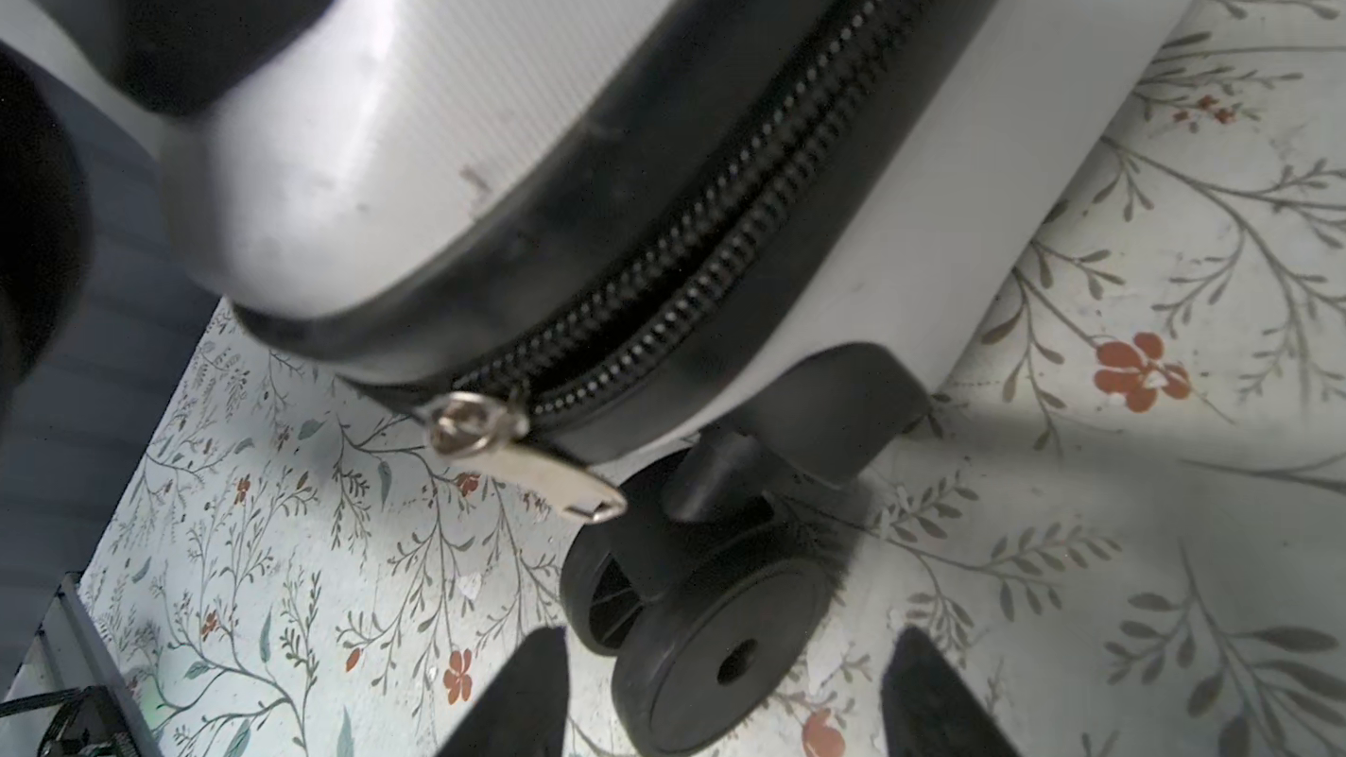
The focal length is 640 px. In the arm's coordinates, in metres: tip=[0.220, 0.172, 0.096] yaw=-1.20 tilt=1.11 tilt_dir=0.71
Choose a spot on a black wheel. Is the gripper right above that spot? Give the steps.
Black wheel: pixel (713, 644)
Going straight down, the gripper lands at: (914, 680)
Gap right in the picture ~ -0.028 m
Gap up in the picture ~ 0.006 m
Picture right, in the arm's axes = (cos(yaw), sin(yaw)) = (cos(-1.20), sin(-1.20)) = (0.362, -0.932)
Picture up, in the arm's axes = (-sin(yaw), cos(yaw)) = (0.932, 0.362)
Move = gap right * picture right + gap up * picture up = -0.028 * (0.362, -0.932) + 0.006 * (0.932, 0.362) = (-0.005, 0.028) m
Goal = tip + move = (0.220, 0.172) + (-0.005, 0.028) = (0.215, 0.200) m
Length of the move = sqrt((-0.005)**2 + 0.028**2) = 0.028 m
Lined up (within 0.02 m)? 0.028 >= 0.02, so no
